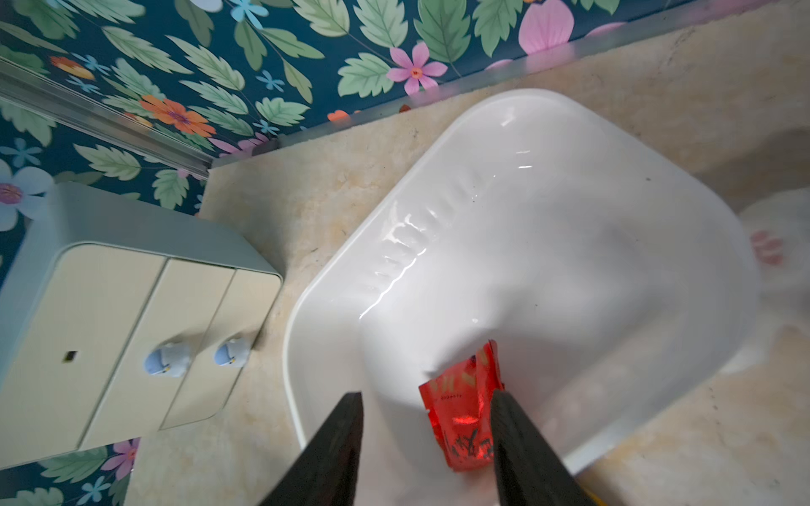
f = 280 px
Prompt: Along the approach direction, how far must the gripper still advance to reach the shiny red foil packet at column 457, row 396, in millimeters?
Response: around 54 mm

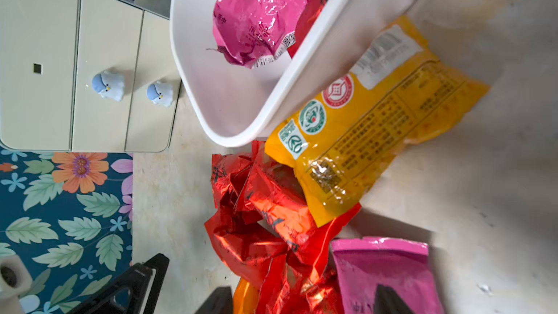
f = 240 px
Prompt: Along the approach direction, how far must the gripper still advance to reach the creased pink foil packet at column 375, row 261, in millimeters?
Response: around 37 mm

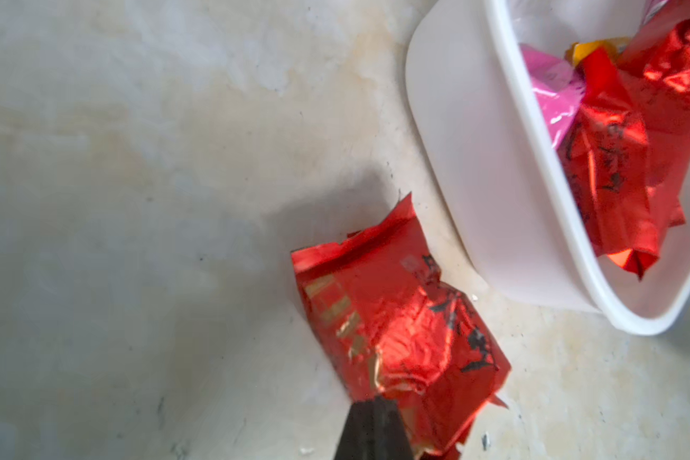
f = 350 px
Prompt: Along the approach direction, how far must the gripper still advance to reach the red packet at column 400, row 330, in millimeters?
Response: around 23 mm

